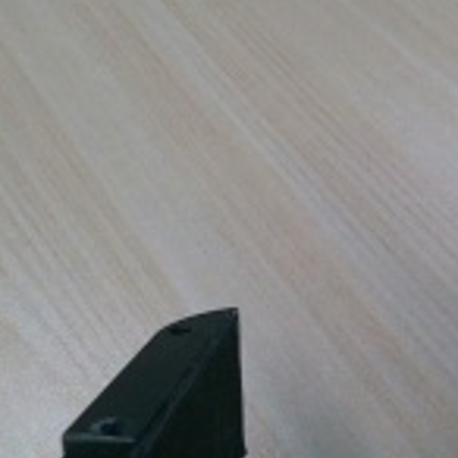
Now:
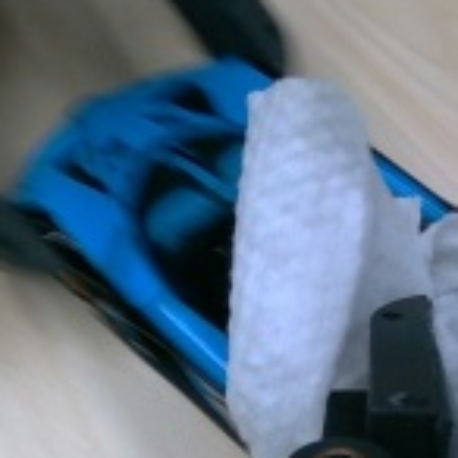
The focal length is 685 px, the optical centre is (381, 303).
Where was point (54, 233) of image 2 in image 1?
moved
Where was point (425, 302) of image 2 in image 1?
moved
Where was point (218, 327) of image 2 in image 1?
moved
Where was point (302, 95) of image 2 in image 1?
moved
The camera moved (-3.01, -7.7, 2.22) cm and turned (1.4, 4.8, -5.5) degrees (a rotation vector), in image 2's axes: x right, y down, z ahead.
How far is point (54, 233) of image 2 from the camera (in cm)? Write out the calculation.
In image 1: it moved, so can't triangulate
Depth ≈ 13.7 cm
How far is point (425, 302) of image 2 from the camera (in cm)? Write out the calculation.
In image 1: it moved, so can't triangulate
Depth ≈ 9.6 cm
